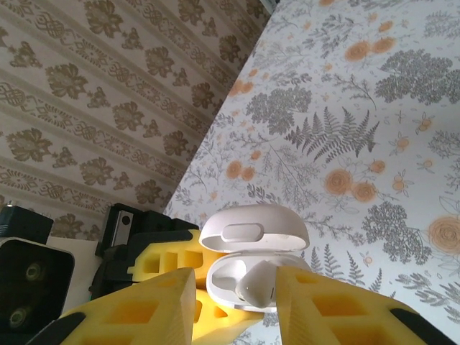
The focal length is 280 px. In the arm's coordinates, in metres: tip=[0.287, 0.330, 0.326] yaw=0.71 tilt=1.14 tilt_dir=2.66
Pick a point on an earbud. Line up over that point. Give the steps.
Earbud: at (259, 283)
Going straight down, the gripper lands at: (246, 281)
Offset right in the picture ~ 0.004 m
Offset up in the picture ~ -0.001 m
Picture right, in the arm's axes = (cos(yaw), sin(yaw)) = (cos(0.71), sin(0.71)) = (0.758, 0.652)
Picture up, in the arm's axes = (-sin(yaw), cos(yaw)) = (-0.652, 0.758)
Move = offset right * picture right + offset up * picture up = 0.004 * (0.758, 0.652) + (-0.001) * (-0.652, 0.758) = (0.004, 0.002) m
Target = tip + move = (0.287, 0.330) + (0.004, 0.002) = (0.291, 0.332) m
Distance to move = sqrt(0.004**2 + 0.002**2) = 0.004 m
Lined up before moving (within 0.02 m)? 0.004 < 0.02, so yes
